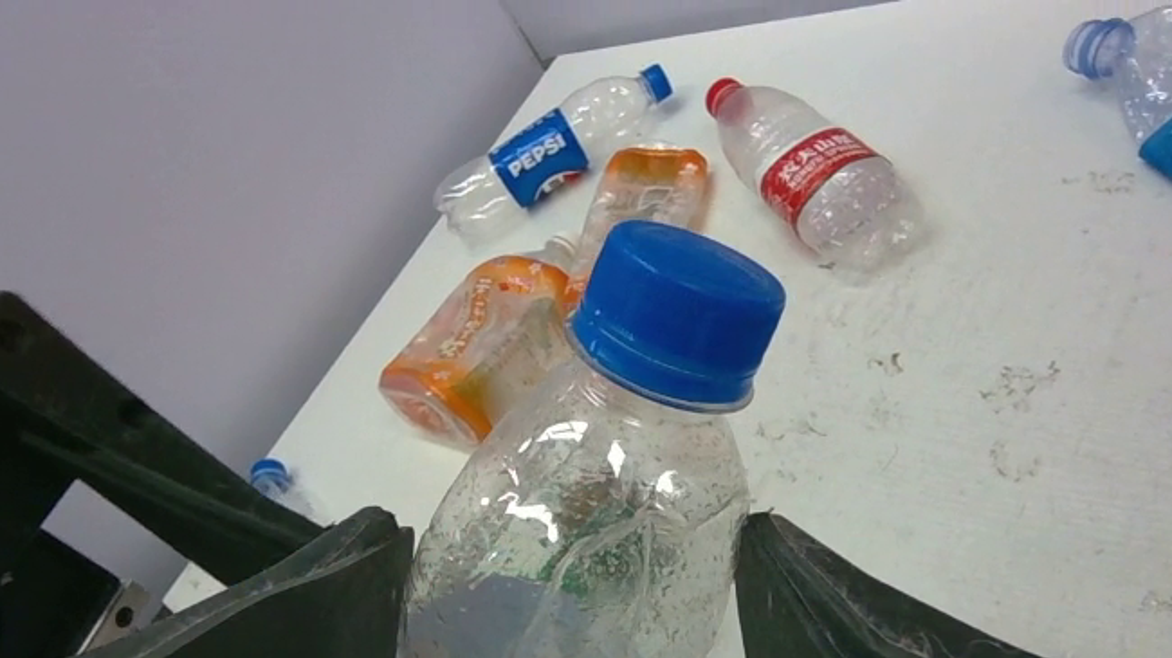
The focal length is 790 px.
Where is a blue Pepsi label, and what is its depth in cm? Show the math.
Position in the image: (541, 157)
Edges: (505, 181), (574, 136)
Span in the image = sqrt((574 - 505)^2 + (181 - 136)^2) = 82 px
Real span ≈ 7.2 cm
Depth = focal length * real span / span in the image = 790 * 7.2 / 82 = 69.4 cm
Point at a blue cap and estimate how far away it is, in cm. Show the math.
Position in the image: (673, 325)
Edges: (589, 282), (763, 352)
Span in the image = sqrt((763 - 589)^2 + (352 - 282)^2) = 188 px
Real span ≈ 2.8 cm
Depth = focal length * real span / span in the image = 790 * 2.8 / 188 = 11.8 cm
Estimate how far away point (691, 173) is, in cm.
60.1
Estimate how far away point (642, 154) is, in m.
0.62
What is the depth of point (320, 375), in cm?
79.7
